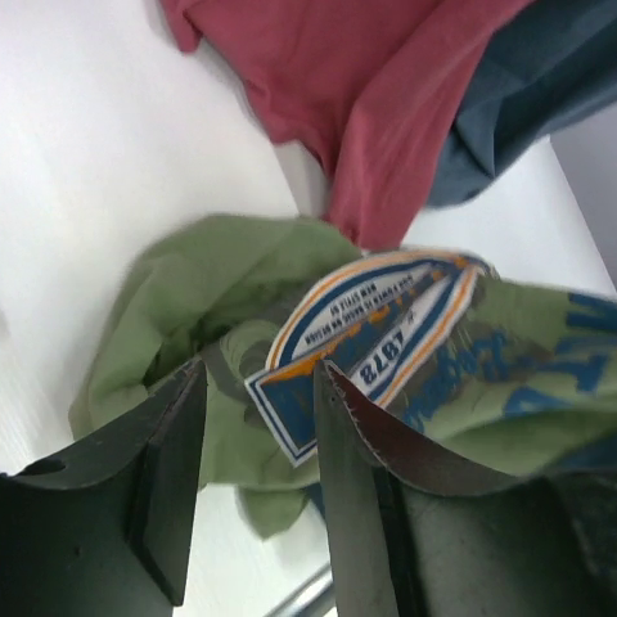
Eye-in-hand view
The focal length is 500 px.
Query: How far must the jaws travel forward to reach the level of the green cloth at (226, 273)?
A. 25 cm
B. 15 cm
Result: B.
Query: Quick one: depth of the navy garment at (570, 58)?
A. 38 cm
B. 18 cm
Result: A.
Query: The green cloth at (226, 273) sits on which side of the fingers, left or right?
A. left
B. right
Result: A.
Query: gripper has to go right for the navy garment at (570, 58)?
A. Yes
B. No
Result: A.
